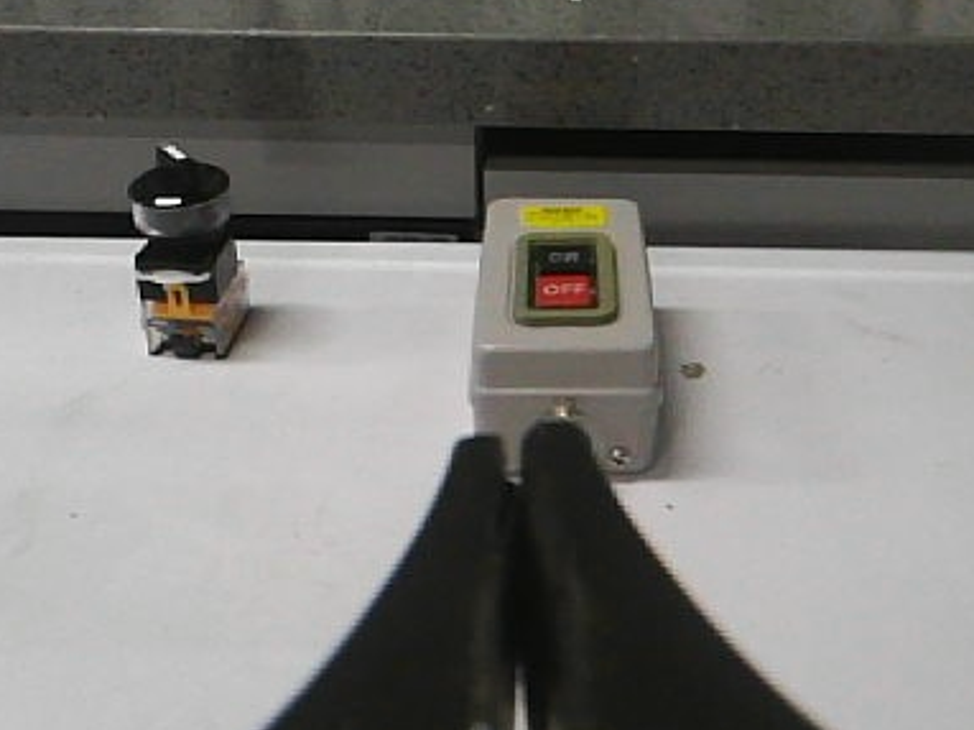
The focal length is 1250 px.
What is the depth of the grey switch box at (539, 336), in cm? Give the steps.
Actual size ≈ 5.5 cm
Edge pixels: (472, 336), (654, 336)
Size in pixels = 654 - 472 = 182 px
Distance = focal length × actual size / size in pixels = 1250 × 5.5 / 182 = 37.8 cm
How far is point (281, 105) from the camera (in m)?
0.506
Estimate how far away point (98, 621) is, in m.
0.348
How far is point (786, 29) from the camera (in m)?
0.493
